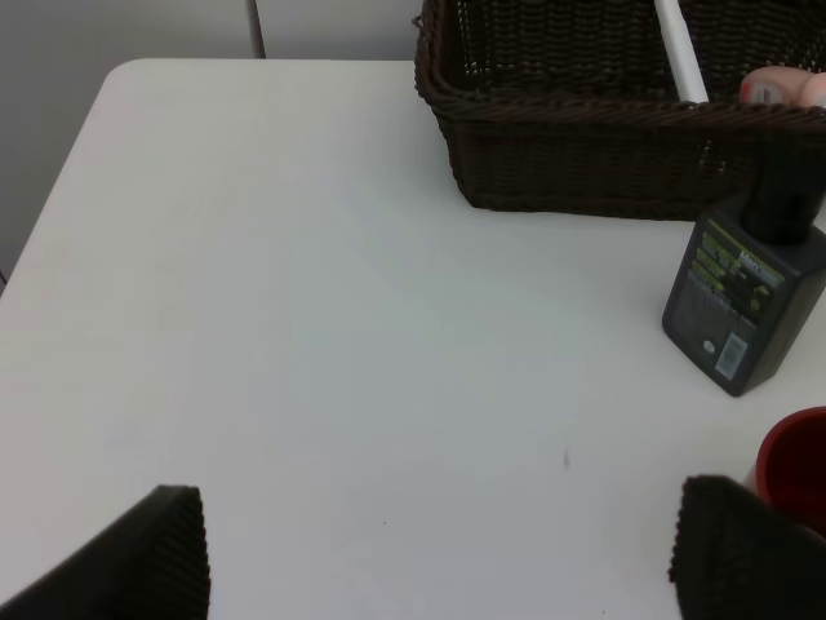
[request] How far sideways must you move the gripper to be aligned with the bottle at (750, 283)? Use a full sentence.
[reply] For the fingers to line up with the bottle at (750, 283), the hand should shift 6.5 inches to the right.
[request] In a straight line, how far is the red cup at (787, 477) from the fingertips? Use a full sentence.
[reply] The separation between the fingertips and the red cup at (787, 477) measures 12.3 inches.
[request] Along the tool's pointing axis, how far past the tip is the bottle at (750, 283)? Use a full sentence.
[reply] The approach-axis offset between the TCP and the bottle at (750, 283) is 10.6 inches.
